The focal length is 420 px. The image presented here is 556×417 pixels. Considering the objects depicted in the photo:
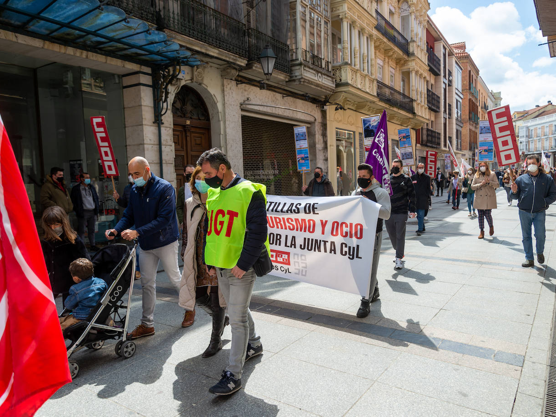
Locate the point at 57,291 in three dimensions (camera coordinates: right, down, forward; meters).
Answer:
(-2.19, 0.82, 4.23)

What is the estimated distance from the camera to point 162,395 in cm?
330

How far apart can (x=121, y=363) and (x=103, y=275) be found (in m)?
0.90

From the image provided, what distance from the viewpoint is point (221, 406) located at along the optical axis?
3.11m

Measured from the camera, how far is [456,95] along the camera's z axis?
46.4 metres

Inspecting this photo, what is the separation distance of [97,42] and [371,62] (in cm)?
1570

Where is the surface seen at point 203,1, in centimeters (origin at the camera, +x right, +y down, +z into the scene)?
(-214, -601, 1216)

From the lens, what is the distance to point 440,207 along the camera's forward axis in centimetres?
2010

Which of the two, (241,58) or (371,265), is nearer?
(371,265)

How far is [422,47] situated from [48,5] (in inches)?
1099

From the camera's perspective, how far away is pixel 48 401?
10.8 ft

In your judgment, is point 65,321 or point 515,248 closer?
point 65,321

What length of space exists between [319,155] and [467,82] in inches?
1650

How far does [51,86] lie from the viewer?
10.8 m

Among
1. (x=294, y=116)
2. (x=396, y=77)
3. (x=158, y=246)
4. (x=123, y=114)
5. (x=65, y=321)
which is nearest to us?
(x=65, y=321)

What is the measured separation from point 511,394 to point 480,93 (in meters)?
71.5

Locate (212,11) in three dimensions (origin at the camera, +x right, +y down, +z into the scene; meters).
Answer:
(-1.89, -5.66, 12.03)

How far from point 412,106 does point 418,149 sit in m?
7.24

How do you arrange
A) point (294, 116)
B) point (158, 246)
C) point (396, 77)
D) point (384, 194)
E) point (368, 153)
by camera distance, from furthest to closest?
point (396, 77) > point (294, 116) > point (368, 153) > point (384, 194) > point (158, 246)

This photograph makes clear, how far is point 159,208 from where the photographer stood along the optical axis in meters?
4.44

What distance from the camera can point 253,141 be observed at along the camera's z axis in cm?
1561

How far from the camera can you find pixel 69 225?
4.45 metres

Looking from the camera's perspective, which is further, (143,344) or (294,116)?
(294,116)
